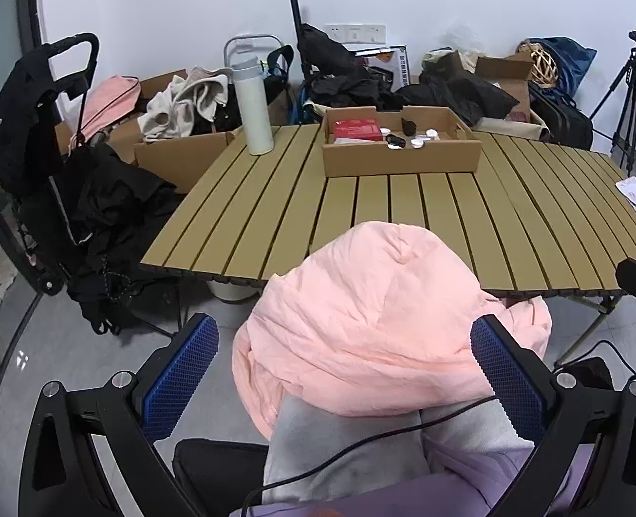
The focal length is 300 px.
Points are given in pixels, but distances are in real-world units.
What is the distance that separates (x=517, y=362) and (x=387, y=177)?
50.4 centimetres

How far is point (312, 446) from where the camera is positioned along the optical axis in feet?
0.80

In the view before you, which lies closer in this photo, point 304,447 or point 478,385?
point 478,385

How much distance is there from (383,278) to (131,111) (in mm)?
1373

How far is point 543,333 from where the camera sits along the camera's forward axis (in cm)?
23.6

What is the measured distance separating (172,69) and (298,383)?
1.52 m

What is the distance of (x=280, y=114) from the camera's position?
3.169ft

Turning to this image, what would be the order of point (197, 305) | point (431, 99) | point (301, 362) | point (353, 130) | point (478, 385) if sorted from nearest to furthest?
point (478, 385) < point (301, 362) < point (353, 130) < point (431, 99) < point (197, 305)

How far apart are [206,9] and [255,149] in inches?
37.59

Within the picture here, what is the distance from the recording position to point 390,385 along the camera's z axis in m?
0.24

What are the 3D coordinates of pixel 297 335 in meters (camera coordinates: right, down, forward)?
(-0.022, 0.082, 0.310)

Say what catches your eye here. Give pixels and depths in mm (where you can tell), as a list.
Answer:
- red packet (358,130): 609 mm
- open cardboard box (402,153): 505 mm
- tripod (632,80)
- slatted table (394,212): 468 mm
- pink padded jacket (384,309): 276 mm
- white bottle (253,107): 569 mm

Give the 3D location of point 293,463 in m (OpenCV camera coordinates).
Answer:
(-0.027, 0.195, 0.236)

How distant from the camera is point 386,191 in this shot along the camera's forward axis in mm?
507

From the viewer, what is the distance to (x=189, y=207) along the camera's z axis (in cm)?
53.9

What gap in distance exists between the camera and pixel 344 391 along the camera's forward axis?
256 mm

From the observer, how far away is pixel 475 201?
1.522ft

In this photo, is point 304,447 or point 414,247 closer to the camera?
point 304,447
